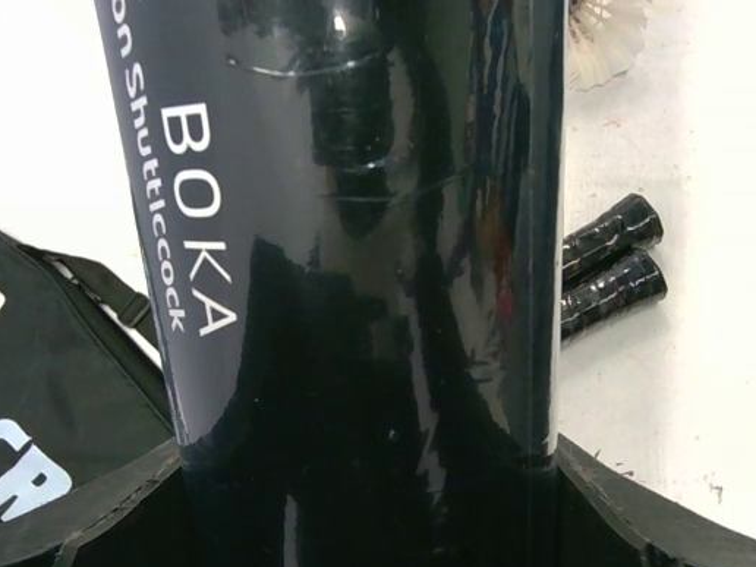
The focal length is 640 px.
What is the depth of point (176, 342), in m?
0.102
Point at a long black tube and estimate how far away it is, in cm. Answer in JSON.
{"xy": [343, 123], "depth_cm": 8.5}
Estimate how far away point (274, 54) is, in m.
0.082
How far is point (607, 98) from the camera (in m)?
0.400
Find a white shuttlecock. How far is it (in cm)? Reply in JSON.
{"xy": [605, 65], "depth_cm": 40.7}
